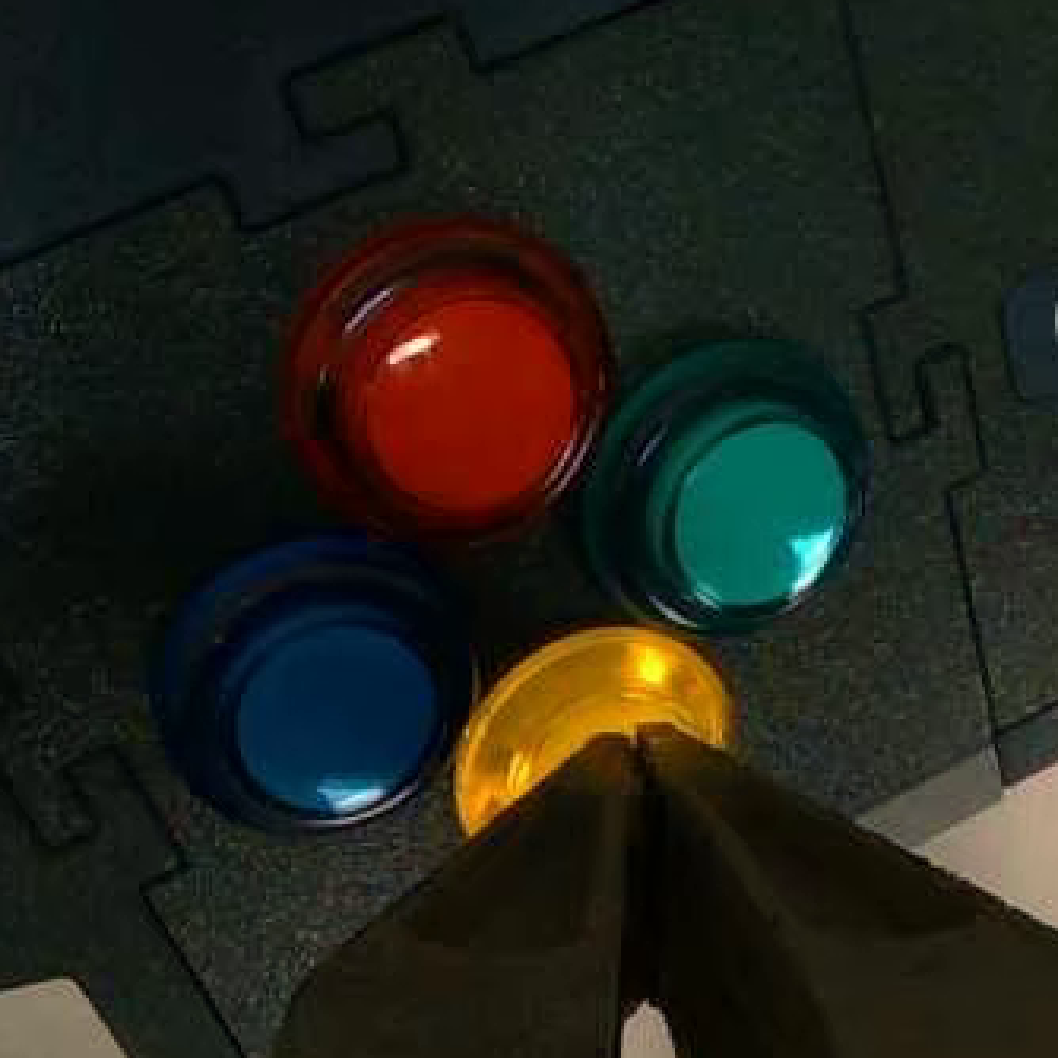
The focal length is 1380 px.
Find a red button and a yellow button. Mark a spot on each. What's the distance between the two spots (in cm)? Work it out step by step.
Red button: at (441, 394), depth: about 12.3 cm
Yellow button: at (574, 704), depth: about 14.4 cm
Offset across the image: about 3.3 cm
Depth offset = 14.4 - 12.3 = 2.1 cm
Total distance = sqrt(offset across the image^2 + depth offset^2) = sqrt(3.3^2 + 2.1^2) = 3.9 cm
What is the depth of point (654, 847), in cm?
12.1
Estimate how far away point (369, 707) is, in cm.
13.2
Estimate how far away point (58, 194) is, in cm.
11.5
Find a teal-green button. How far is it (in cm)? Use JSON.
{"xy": [733, 492], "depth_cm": 13.7}
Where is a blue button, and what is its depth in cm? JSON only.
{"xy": [318, 688], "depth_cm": 13.0}
